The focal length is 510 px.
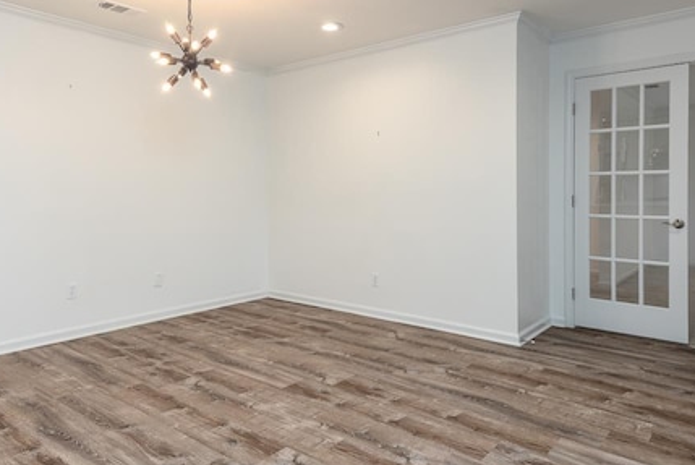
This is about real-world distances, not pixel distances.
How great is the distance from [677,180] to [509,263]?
149cm

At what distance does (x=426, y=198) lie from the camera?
15.3 ft

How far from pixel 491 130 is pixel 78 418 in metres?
3.52

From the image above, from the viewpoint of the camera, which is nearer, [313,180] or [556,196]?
[556,196]

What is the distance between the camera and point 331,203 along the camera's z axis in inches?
214

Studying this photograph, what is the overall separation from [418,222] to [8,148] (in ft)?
11.2

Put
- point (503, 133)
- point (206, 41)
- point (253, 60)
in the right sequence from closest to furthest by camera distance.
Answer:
point (206, 41) → point (503, 133) → point (253, 60)

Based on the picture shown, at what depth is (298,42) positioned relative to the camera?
4.81 metres

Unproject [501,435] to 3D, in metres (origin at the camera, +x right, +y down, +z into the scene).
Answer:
(0.78, 1.03, 2.66)

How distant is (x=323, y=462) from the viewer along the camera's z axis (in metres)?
2.39

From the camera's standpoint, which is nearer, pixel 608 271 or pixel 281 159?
pixel 608 271

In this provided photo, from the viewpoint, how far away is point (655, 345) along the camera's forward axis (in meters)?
4.17

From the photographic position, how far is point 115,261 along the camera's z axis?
15.2 feet

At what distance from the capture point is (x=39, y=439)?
2567 millimetres

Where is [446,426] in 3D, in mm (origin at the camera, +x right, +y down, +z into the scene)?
(520, 1022, 2750)

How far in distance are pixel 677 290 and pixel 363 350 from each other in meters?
2.60

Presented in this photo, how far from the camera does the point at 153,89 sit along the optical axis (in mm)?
4803

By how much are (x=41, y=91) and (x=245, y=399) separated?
2.98 m

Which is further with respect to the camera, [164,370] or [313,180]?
[313,180]

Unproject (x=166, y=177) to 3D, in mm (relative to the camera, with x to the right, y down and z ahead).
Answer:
(-1768, -541, 4970)

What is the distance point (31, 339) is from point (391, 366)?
9.37ft

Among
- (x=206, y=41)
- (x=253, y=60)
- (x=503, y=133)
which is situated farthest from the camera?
(x=253, y=60)

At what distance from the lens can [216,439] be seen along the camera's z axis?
8.53 feet
